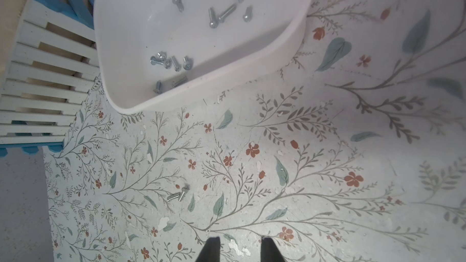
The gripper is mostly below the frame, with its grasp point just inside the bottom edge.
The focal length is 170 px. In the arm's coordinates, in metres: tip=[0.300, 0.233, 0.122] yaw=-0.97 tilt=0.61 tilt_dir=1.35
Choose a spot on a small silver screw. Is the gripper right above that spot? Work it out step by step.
Small silver screw: at (187, 62)
Where the gripper would land: (282, 195)
Gap right in the image ~ -0.125 m
Gap up in the image ~ 0.156 m
Image right, in the arm's axes = (cos(yaw), sin(yaw)) = (cos(-0.97), sin(-0.97)) = (0.565, -0.825)
Image up, in the arm's axes = (-sin(yaw), cos(yaw)) = (0.825, 0.565)
Move = gap right * image right + gap up * image up = -0.125 * (0.565, -0.825) + 0.156 * (0.825, 0.565) = (0.058, 0.191) m
New position = tip + move = (0.300, 0.233) + (0.058, 0.191) = (0.358, 0.424) m
Distance to move = sqrt(0.058**2 + 0.191**2) = 0.200 m
Lined up (within 0.02 m)? 0.200 >= 0.02, so no
